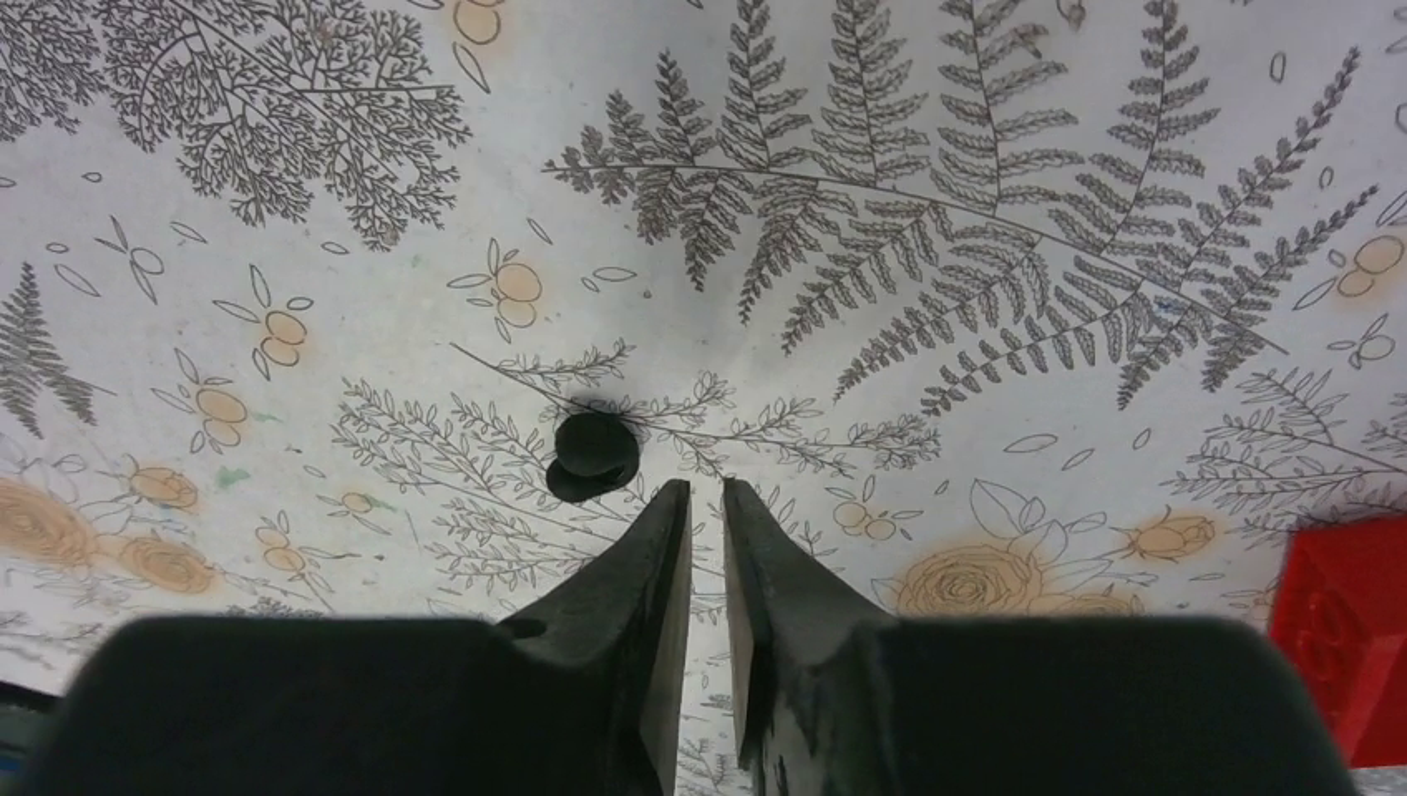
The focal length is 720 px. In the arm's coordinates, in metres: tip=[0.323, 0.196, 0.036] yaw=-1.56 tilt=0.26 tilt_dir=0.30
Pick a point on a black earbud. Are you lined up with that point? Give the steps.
Black earbud: pixel (593, 468)
Where the gripper would land: (717, 401)
Offset right in the picture ≈ -0.030 m
Offset up in the picture ≈ -0.013 m
Picture right, in the arm's axes = (cos(yaw), sin(yaw)) = (cos(-1.56), sin(-1.56)) = (0.011, -1.000)
Picture up, in the arm's axes = (-sin(yaw), cos(yaw)) = (1.000, 0.011)
Move = offset right × picture right + offset up × picture up = -0.030 × (0.011, -1.000) + (-0.013) × (1.000, 0.011) = (-0.013, 0.030) m
New position = tip + move = (0.323, 0.196) + (-0.013, 0.030) = (0.310, 0.226) m
Distance to move = √((-0.013)² + 0.030²) = 0.033 m
Lined up (within 0.02 m)? 0.033 ≥ 0.02, so no
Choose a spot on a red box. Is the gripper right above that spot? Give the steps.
Red box: pixel (1341, 601)
Where the gripper would land: (717, 401)
Offset right in the picture ≈ 0.156 m
Offset up in the picture ≈ -0.042 m
Picture right, in the arm's axes = (cos(yaw), sin(yaw)) = (cos(-1.56), sin(-1.56)) = (0.011, -1.000)
Picture up, in the arm's axes = (-sin(yaw), cos(yaw)) = (1.000, 0.011)
Move = offset right × picture right + offset up × picture up = 0.156 × (0.011, -1.000) + (-0.042) × (1.000, 0.011) = (-0.040, -0.156) m
New position = tip + move = (0.323, 0.196) + (-0.040, -0.156) = (0.283, 0.040) m
Distance to move = √((-0.040)² + (-0.156)²) = 0.161 m
Lined up (within 0.02 m)? 0.161 ≥ 0.02, so no
